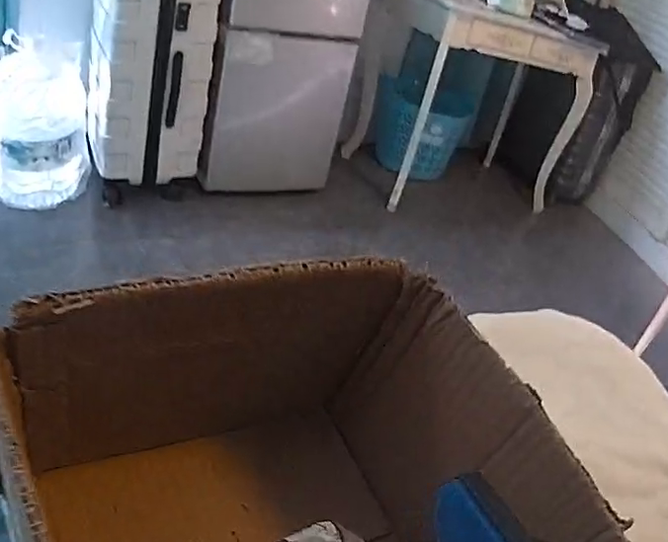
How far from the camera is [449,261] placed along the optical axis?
1827 mm

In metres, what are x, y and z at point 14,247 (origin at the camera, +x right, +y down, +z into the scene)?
(-0.781, -0.066, 1.356)

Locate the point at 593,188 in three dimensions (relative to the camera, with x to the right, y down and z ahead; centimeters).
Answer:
(112.7, -35.8, 243.9)

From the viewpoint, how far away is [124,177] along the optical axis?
1572mm

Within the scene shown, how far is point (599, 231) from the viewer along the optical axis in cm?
235.5

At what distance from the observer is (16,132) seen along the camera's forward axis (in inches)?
53.23

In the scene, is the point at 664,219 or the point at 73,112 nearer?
the point at 73,112

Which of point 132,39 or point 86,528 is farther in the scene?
point 132,39

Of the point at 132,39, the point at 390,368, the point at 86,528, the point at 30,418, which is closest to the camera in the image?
the point at 30,418

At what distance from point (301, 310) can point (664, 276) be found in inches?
92.51

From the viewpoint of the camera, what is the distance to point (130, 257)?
145.3cm

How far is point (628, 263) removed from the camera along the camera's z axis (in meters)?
2.225

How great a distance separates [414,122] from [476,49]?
35.7 cm

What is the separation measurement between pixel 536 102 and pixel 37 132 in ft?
5.981

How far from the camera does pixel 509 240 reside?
2.046 meters

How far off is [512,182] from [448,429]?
227.2 centimetres

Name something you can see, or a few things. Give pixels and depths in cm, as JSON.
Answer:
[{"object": "cardboard box", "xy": [183, 366], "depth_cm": 30.0}]

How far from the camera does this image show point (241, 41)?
1486 millimetres
